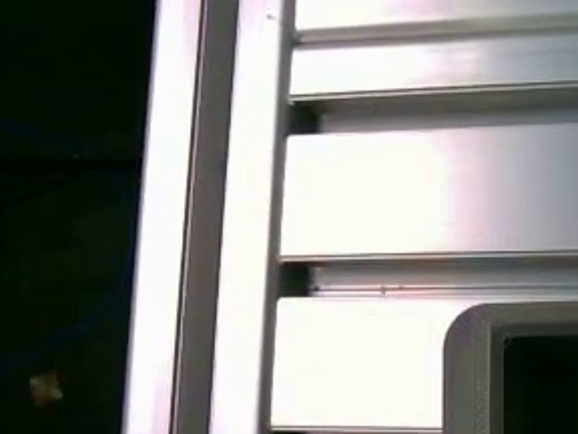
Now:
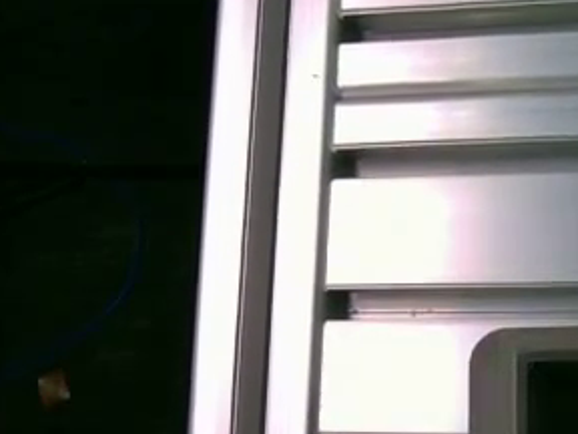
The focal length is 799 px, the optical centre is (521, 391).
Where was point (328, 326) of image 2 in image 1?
[282, 303]
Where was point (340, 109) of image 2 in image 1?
[298, 55]
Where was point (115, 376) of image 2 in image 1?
[107, 377]
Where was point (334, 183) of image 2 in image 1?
[291, 139]
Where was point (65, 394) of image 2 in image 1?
[57, 394]
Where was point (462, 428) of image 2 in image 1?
[437, 422]
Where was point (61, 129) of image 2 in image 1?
[53, 125]
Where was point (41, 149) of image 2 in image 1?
[32, 145]
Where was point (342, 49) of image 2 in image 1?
out of view
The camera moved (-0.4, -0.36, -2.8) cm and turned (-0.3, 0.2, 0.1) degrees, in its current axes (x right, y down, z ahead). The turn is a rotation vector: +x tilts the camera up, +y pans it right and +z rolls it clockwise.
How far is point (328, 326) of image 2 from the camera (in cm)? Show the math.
Same point in image 1: (282, 303)
Lens distortion: small
Corrected for the turn = (282, 303) rotated by (0.3, -0.2, -0.1) degrees = (279, 299)
Parallax in x = 279 - 328 = -49 px
Pixels from centre = 279 - 521 = -242 px
Depth = (focal length × move right - pixels from centre × move ahead) / parallax = (799 × (-0.4) - (-242) × (-2.8)) / (-49) = (-319.6 - 677.6) / (-49) = -997.2 / (-49) = 20.4 cm
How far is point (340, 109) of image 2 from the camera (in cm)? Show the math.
Same point in image 1: (298, 55)
Lens distortion: small
Corrected for the turn = (298, 55) rotated by (0.3, -0.2, -0.1) degrees = (294, 50)
Parallax in y = 50 - 109 = -59 px
Pixels from centre = 50 - 391 = -341 px
Depth = (focal length × move down - pixels from centre × move ahead) / parallax = (799 × (-0.36) - (-341) × (-2.8)) / (-59) = (-287.64 - 954.8) / (-59) = -1242.44 / (-59) = 21.1 cm
